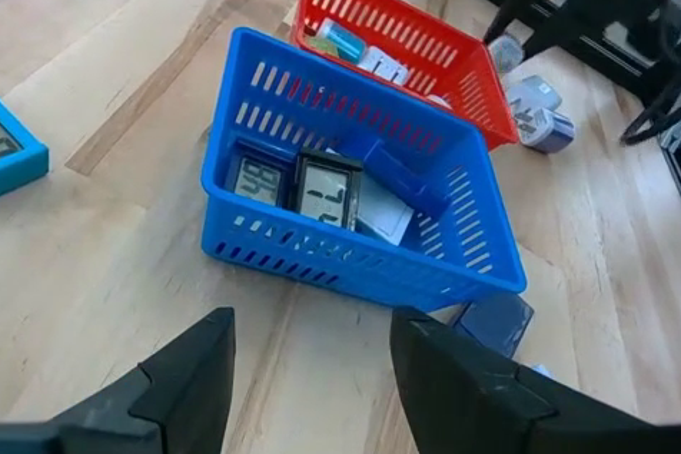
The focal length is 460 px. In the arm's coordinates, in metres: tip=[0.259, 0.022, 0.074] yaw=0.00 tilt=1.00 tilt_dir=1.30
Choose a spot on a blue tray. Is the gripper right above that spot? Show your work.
Blue tray: at (485, 254)
Spot straight below the gripper: (211, 418)
Offset right in the image ≈ 0.123 m
Offset up in the image ≈ 0.080 m
Image right, in the arm's axes = (cos(yaw), sin(yaw)) = (cos(0.00), sin(0.00)) = (1.000, 0.000)
Image up, in the arm's axes = (-sin(yaw), cos(yaw)) = (0.000, 1.000)
Move = offset right * image right + offset up * image up = 0.123 * (1.000, 0.000) + 0.080 * (0.000, 1.000) = (0.123, 0.080) m
New position = tip + move = (0.259, 0.022) + (0.123, 0.080) = (0.382, 0.102) m
Length of the move = sqrt(0.123^2 + 0.080^2) = 0.147 m
Lined up (within 0.02 m)? 0.147 >= 0.02, so no
